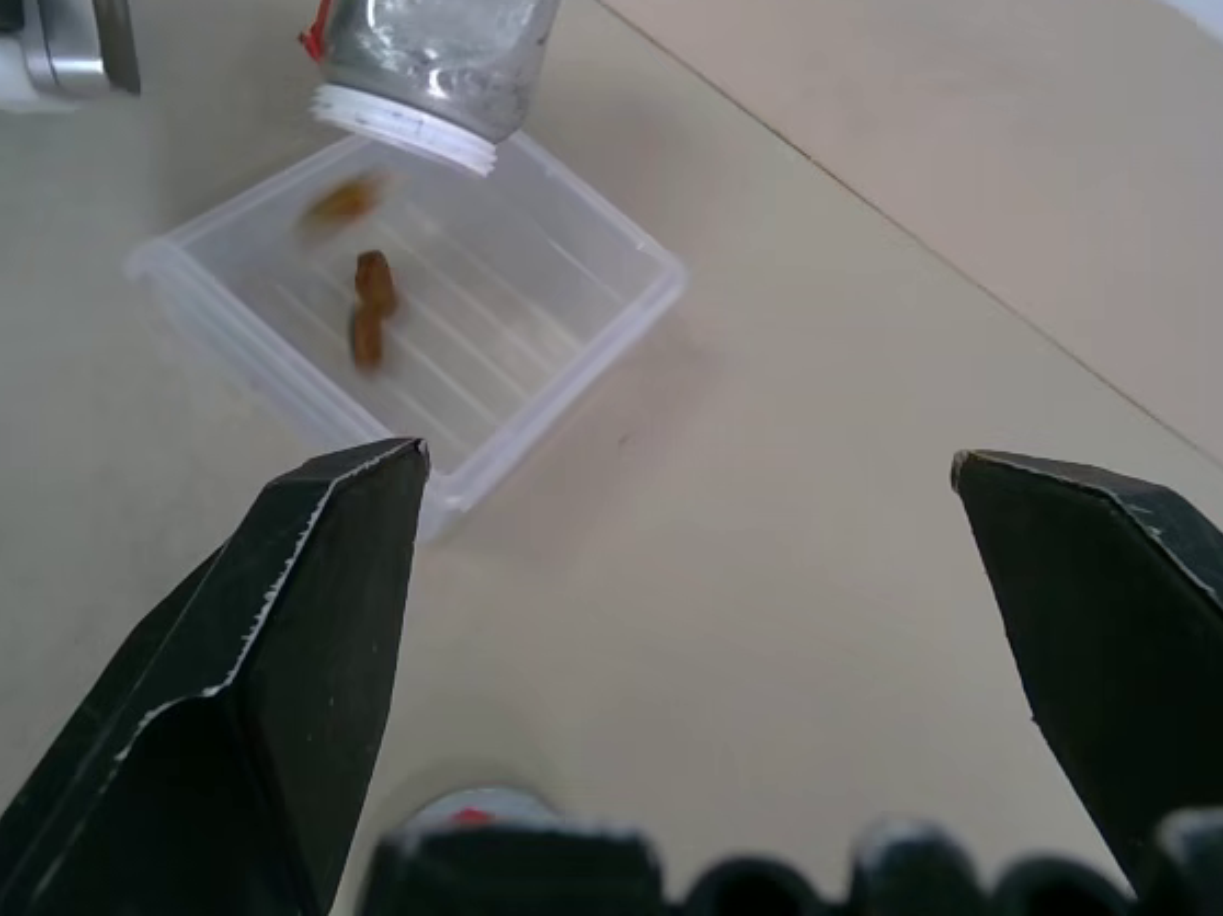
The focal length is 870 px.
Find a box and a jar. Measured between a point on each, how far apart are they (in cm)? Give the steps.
Box: pixel (592, 338), depth ~ 27.3 cm
Jar: pixel (435, 14), depth ~ 18.6 cm
Offset in the image plane ~ 7.2 cm
Depth offset = 27.3 - 18.6 = 8.7 cm
Distance = sqrt(offset in the image plane**2 + depth offset**2) = sqrt(7.2**2 + 8.7**2) = 11.3 cm
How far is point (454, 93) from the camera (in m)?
0.195
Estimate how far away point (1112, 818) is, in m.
0.074
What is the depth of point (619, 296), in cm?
29.0
